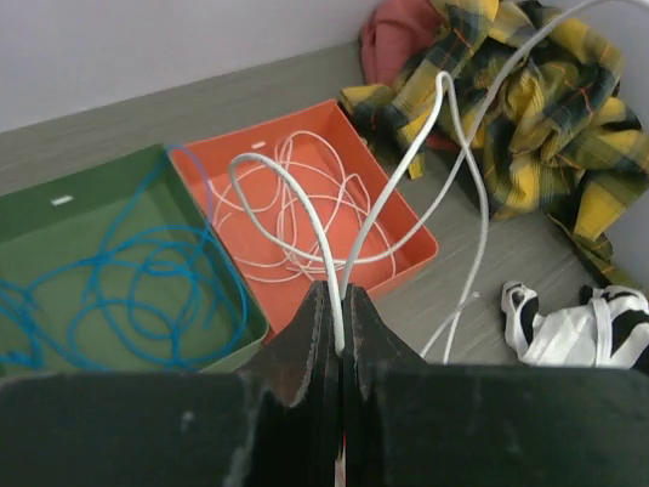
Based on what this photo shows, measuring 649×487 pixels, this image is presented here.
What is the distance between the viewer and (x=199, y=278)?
1.451 feet

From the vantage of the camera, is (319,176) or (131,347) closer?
(131,347)

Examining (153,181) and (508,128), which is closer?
(153,181)

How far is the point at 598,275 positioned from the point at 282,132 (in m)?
0.417

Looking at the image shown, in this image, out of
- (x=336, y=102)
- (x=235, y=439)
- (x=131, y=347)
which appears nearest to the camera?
(x=235, y=439)

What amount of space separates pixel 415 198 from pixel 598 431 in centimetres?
53.4

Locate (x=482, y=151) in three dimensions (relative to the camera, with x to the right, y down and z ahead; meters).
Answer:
(0.176, -0.103, 0.521)

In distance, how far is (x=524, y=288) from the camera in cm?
49.2

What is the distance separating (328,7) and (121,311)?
415mm

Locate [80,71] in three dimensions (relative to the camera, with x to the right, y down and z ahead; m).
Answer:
(-0.229, -0.162, 0.454)

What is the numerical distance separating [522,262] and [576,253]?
88mm

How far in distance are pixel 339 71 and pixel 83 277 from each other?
0.394m

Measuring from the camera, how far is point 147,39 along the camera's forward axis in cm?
46.6

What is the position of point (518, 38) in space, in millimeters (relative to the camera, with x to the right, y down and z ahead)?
(195, -206, 462)

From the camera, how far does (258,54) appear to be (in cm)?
57.1

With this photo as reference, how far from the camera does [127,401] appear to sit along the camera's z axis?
33 mm

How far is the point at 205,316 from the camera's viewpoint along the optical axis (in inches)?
16.89

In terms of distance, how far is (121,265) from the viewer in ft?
1.416

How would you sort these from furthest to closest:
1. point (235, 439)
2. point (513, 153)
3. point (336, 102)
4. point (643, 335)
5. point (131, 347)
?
point (336, 102) > point (513, 153) > point (643, 335) > point (131, 347) > point (235, 439)

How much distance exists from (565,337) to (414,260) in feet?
0.549

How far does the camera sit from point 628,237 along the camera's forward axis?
0.578 metres

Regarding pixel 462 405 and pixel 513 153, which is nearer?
pixel 462 405

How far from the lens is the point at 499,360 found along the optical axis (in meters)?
0.485
